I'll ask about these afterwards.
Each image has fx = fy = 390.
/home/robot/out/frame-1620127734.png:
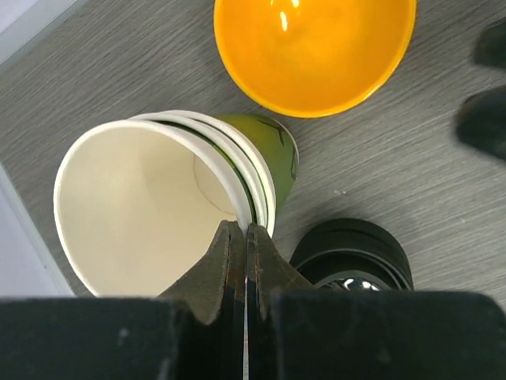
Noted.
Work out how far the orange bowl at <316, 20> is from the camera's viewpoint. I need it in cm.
approximately 24.9 centimetres
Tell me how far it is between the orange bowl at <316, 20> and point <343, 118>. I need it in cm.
approximately 6.8 centimetres
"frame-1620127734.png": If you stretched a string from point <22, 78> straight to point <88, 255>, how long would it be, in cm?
approximately 25.2 centimetres
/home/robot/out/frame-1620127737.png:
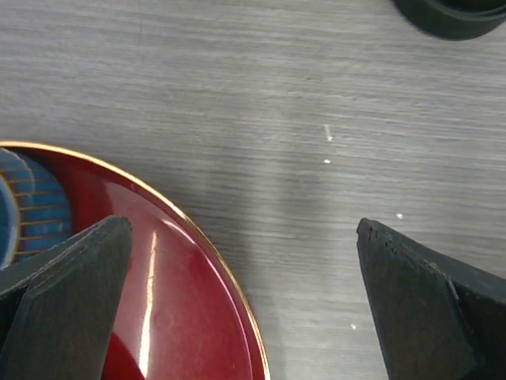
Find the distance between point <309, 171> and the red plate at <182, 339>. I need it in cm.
approximately 12.6 centimetres
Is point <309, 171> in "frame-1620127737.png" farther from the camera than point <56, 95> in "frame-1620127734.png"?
no
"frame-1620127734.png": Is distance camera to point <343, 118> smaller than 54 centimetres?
yes
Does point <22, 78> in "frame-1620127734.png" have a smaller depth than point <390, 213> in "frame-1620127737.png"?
no
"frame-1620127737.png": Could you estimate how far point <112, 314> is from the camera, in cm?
approximately 13.2 centimetres
